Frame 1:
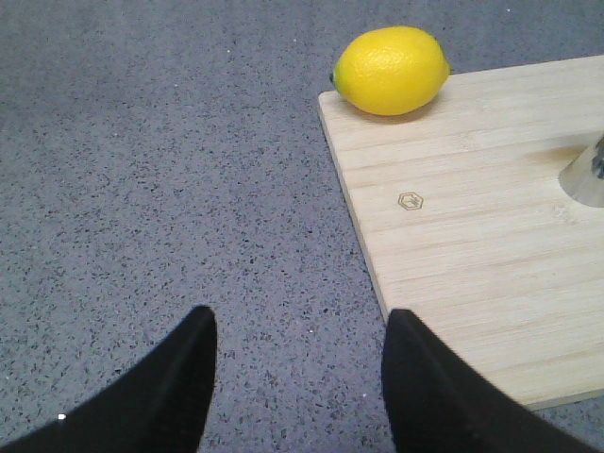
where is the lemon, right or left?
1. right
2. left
1
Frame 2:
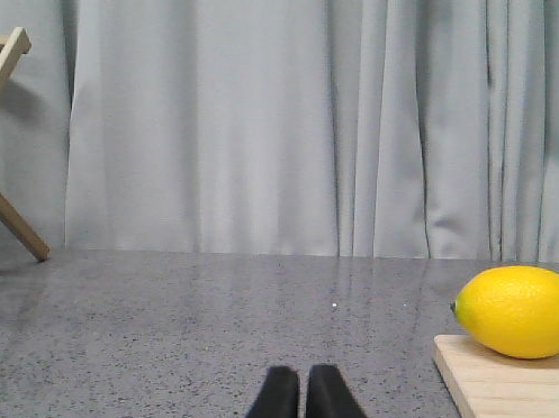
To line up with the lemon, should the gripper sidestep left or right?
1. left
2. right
2
